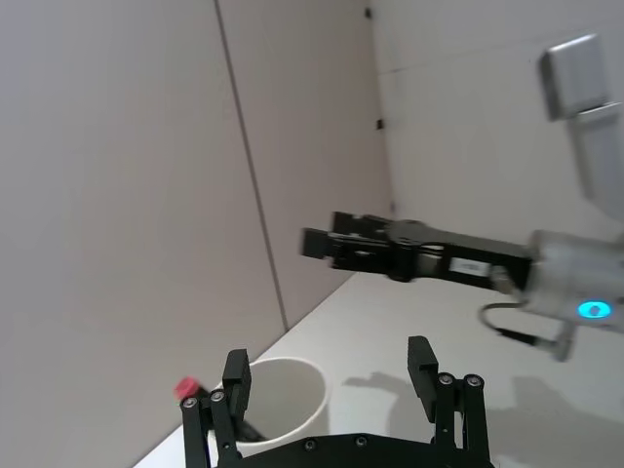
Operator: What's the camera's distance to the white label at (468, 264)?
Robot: 255 mm
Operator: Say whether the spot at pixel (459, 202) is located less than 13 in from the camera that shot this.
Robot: No
